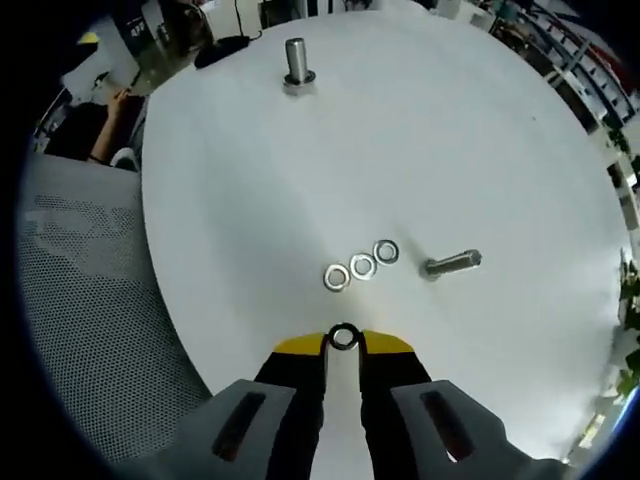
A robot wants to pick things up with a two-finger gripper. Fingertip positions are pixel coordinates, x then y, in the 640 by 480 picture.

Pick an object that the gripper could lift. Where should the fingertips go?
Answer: [[440, 250], [457, 281]]

